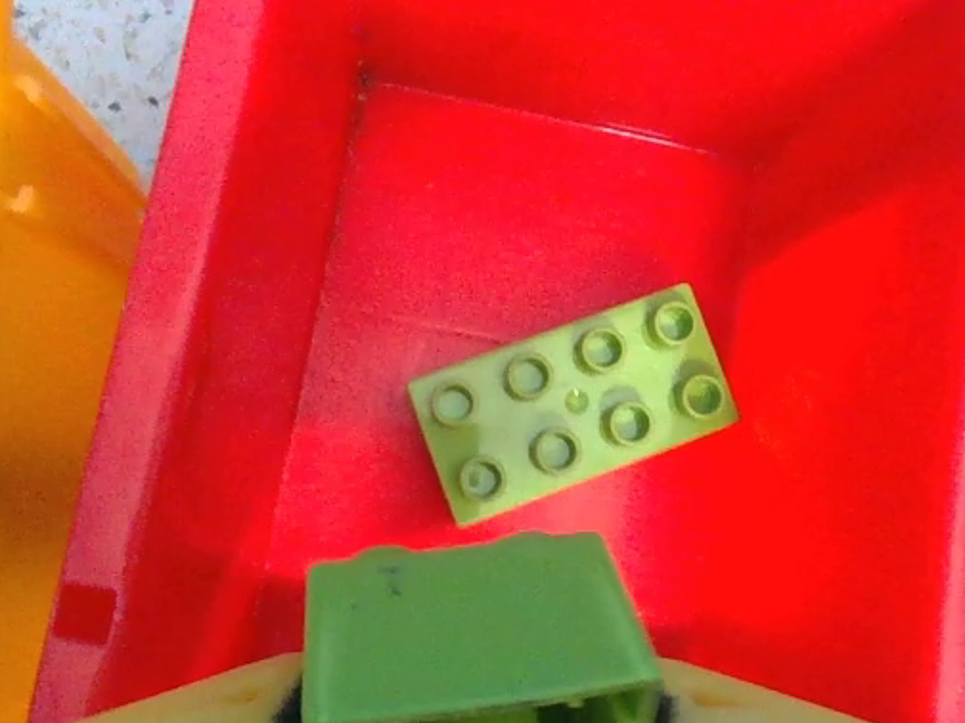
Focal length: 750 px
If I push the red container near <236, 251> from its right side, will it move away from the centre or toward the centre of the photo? Away from the centre
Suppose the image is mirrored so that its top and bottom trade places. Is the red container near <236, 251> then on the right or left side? Left
